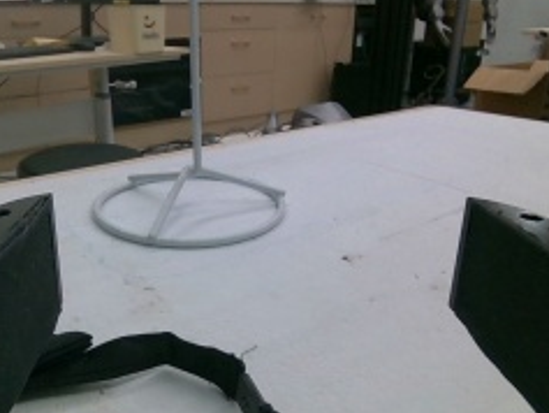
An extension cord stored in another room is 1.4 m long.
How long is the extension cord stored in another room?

1.4 m

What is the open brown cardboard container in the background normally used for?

Storing or shipping things

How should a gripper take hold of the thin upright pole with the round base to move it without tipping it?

Grip the pole firmly, lift it straight up and keep it vertical while moving it slowly.

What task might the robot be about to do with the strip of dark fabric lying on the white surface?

Possibly picking up the strap

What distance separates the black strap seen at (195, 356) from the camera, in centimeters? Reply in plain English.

Roughly 19.1 centimetres from the viewpoint.

